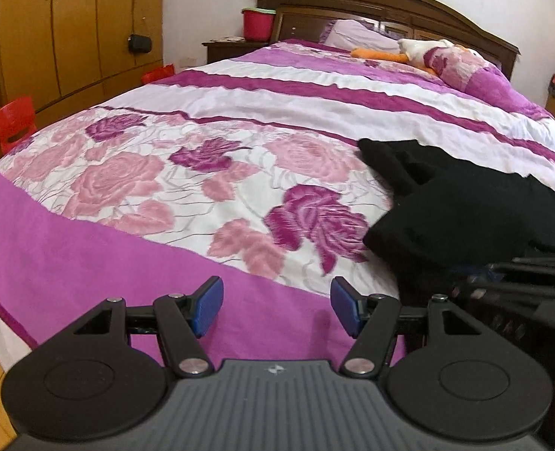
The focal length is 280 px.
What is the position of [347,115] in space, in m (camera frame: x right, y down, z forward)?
(0.121, -0.188, 0.446)

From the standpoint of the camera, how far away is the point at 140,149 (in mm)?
326

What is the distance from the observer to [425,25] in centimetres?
144.8

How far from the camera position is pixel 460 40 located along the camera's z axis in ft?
4.647

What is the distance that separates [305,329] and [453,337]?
0.114 metres

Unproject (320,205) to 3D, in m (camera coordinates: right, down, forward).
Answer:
(0.038, -0.018, 0.252)

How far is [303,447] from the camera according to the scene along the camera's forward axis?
1.49 inches

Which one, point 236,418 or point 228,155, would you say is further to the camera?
point 228,155

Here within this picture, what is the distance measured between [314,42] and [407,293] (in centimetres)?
197.5

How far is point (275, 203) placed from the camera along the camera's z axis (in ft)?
0.822

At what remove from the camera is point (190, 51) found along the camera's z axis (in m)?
2.052

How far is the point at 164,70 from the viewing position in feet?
6.809

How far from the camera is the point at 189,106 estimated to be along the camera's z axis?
474mm

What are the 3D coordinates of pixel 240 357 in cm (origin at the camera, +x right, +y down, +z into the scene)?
(-2.3, 8.0, 15.6)

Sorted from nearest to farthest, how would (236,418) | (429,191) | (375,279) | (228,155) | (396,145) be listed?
1. (236,418)
2. (375,279)
3. (429,191)
4. (228,155)
5. (396,145)

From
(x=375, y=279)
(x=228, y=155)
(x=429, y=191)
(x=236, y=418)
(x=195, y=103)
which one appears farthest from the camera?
(x=195, y=103)

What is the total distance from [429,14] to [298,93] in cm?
181.4

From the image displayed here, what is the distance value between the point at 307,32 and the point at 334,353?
207.0cm

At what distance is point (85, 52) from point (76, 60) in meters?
0.092

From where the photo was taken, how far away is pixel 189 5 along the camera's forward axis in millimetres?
1774

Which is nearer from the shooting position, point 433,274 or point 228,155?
point 433,274

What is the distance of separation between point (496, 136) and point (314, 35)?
5.288 ft

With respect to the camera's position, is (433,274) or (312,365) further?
(433,274)
